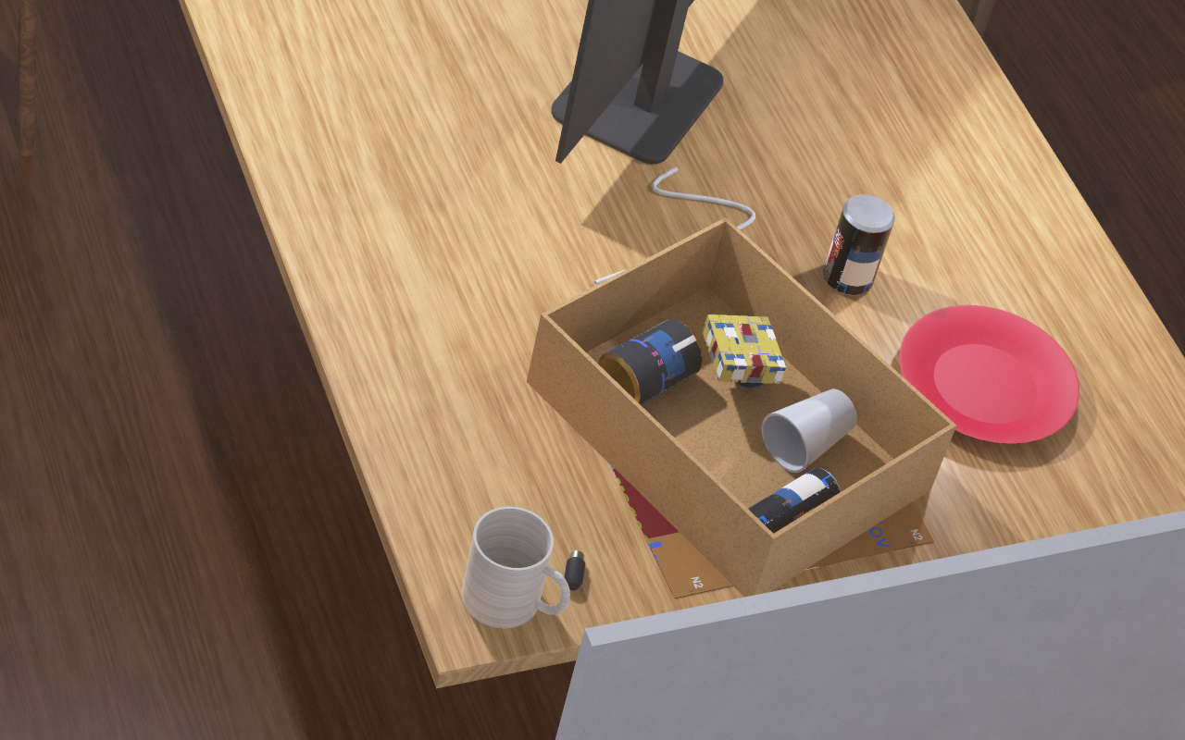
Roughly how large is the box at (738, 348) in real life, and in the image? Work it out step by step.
Real span: about 8.5 cm
Opposite edges: (708, 347), (779, 350)
Span in the image = sqrt((779 - 708)^2 + (350 - 347)^2) = 71 px
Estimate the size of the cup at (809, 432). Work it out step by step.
Real span: about 11.2 cm
Opposite edges: (768, 449), (855, 414)
Span in the image = sqrt((855 - 768)^2 + (449 - 414)^2) = 94 px
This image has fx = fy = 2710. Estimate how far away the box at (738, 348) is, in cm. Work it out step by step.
Distance = focal length * real span / span in the image = 2710 * 8.5 / 71 = 324.4 cm
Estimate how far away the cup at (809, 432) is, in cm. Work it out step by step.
Distance = focal length * real span / span in the image = 2710 * 11.2 / 94 = 322.9 cm
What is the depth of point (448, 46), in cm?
362.4
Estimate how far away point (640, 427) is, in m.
3.096
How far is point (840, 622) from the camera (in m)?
2.536
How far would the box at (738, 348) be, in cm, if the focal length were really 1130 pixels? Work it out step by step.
Distance = focal length * real span / span in the image = 1130 * 8.5 / 71 = 135.3 cm
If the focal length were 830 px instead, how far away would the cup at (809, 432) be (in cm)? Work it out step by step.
Distance = focal length * real span / span in the image = 830 * 11.2 / 94 = 98.9 cm
